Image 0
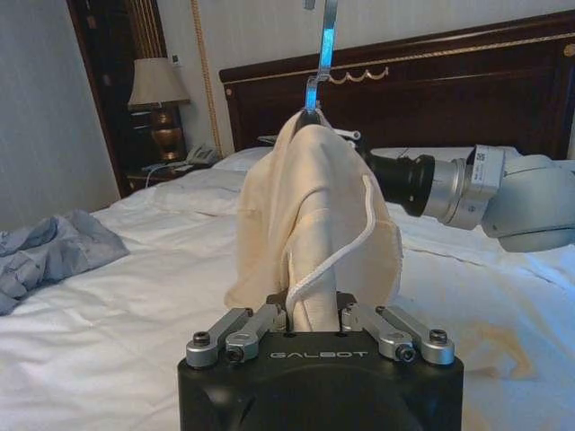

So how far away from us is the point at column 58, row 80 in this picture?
From the viewpoint of this photo, the point at column 58, row 80 is 10.2 feet away.
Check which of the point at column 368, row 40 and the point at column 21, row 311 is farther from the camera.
Between the point at column 368, row 40 and the point at column 21, row 311, the one lying at greater depth is the point at column 368, row 40.
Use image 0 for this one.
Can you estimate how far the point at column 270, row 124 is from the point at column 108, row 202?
Going straight from the point at column 108, row 202 to the point at column 270, row 124 covers 7.1 feet.
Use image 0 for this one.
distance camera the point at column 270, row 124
The point at column 270, row 124 sits 7.6 feet from the camera.
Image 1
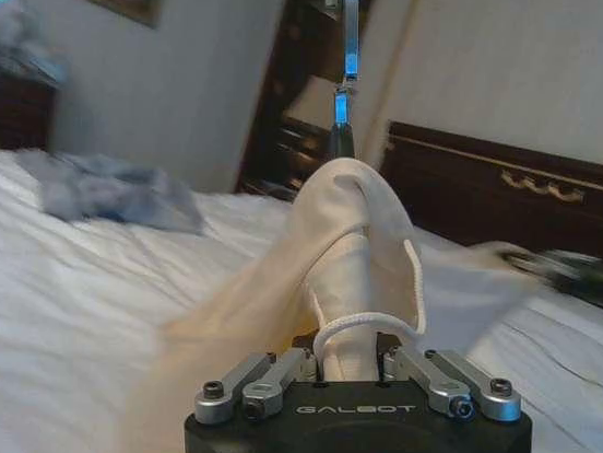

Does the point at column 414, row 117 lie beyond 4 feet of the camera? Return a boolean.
True
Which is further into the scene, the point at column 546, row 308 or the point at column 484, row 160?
Of the two, the point at column 546, row 308 and the point at column 484, row 160, the farther is the point at column 484, row 160.
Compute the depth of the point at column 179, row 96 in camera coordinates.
The distance from the camera to the point at column 179, row 96 is 11.7 feet.
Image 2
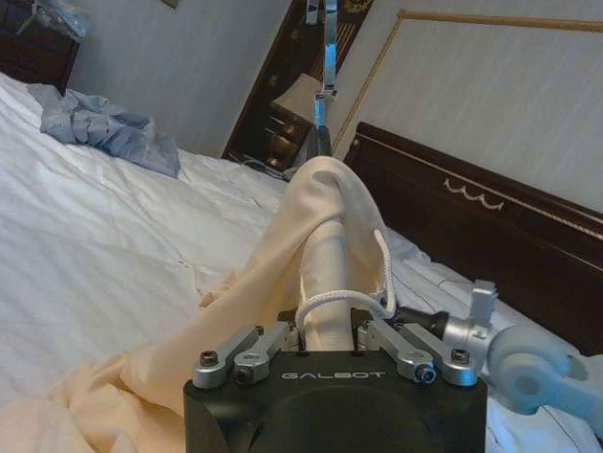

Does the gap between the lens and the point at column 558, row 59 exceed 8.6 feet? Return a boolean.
False
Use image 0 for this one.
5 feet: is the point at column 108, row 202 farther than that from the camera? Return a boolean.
True
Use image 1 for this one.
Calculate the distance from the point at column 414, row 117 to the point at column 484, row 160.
From the point at column 414, row 117 to the point at column 484, row 160 it is 1.9 feet.
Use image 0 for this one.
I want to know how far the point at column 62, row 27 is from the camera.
The distance from the camera to the point at column 62, row 27 is 10.1 feet.
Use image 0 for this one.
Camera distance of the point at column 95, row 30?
The photo places the point at column 95, row 30 at a depth of 10.4 feet.
